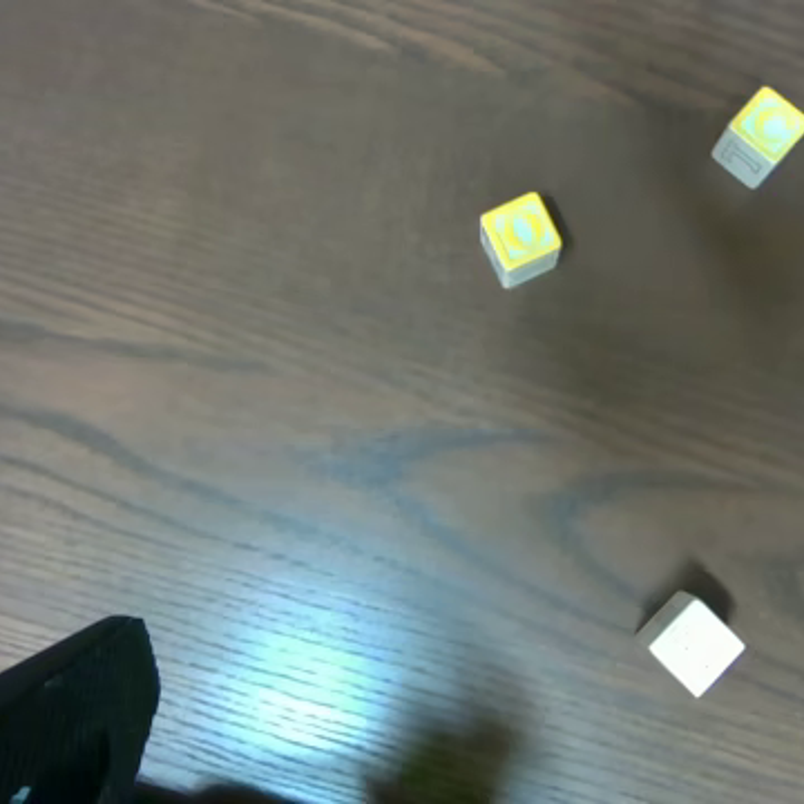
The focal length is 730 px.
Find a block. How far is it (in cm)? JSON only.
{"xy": [684, 635], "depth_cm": 31.1}
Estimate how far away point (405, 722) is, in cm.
33.3
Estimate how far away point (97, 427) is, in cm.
35.4
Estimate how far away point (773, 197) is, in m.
0.370
